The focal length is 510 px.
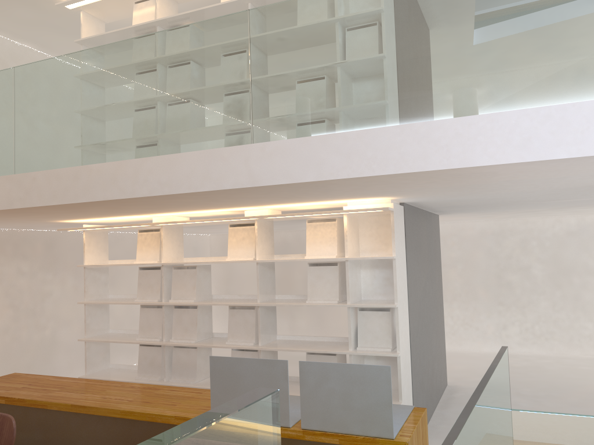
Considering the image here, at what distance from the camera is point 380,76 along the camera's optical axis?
2497 mm

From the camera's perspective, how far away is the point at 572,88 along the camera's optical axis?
7.11ft

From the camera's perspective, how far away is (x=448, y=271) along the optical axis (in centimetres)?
739

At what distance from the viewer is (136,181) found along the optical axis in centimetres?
292

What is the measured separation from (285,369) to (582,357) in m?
5.52

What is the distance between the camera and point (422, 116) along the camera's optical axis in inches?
94.9

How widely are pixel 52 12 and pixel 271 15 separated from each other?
331 centimetres

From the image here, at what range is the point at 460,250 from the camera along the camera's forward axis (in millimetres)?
7332

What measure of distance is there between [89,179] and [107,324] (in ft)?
7.42

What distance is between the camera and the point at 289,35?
8.85 feet

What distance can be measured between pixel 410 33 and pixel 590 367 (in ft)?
17.5

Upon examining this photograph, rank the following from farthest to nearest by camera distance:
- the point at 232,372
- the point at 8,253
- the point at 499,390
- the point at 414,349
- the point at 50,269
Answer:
the point at 50,269 → the point at 8,253 → the point at 414,349 → the point at 232,372 → the point at 499,390

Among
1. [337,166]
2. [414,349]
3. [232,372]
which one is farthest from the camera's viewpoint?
[414,349]

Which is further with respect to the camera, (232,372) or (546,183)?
(546,183)

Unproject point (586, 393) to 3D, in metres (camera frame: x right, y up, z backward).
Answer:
(2.82, -1.67, -5.01)

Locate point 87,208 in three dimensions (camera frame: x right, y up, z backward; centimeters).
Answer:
(-142, 9, -349)

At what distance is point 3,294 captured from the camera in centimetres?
534

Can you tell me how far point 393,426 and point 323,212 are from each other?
1610mm

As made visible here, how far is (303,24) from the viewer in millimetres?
2667

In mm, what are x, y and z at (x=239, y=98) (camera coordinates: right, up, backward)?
(-314, 675, -2803)

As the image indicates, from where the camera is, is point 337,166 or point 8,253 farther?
point 8,253

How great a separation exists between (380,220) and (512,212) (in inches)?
94.7

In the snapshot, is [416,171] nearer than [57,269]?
Yes
